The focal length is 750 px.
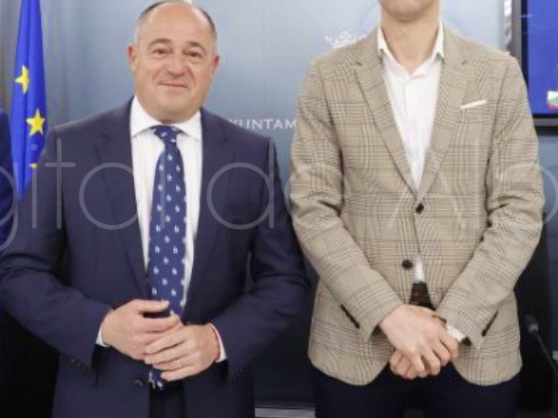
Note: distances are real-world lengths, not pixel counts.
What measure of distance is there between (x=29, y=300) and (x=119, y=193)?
35cm

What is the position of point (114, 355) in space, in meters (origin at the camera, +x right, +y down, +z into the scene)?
(-0.42, 0.38, 1.94)

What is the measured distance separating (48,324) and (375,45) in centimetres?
114

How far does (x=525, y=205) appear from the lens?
1.95 meters

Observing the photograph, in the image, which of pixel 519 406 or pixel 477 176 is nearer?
pixel 477 176

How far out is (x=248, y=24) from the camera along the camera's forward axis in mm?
4118

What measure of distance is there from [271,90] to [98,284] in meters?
2.36

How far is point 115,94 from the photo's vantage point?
428 cm

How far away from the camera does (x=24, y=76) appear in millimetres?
4072

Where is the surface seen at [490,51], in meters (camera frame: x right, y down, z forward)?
(0.60, -0.44, 2.08)

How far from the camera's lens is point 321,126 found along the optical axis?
2.07m

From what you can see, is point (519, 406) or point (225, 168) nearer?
point (225, 168)

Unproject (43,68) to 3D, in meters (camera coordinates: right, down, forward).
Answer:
(-1.28, -0.77, 4.13)

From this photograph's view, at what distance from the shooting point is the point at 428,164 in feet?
6.41

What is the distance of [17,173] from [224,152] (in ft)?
7.76

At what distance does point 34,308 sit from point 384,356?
898mm

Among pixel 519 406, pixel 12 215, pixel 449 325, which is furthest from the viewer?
pixel 519 406

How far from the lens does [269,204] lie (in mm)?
2105

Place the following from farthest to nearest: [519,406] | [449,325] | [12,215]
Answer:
1. [519,406]
2. [12,215]
3. [449,325]

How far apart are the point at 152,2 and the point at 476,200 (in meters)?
2.76

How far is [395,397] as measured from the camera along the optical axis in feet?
6.46

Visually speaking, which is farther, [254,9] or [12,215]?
[254,9]

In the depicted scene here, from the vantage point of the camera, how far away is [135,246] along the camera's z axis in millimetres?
1963
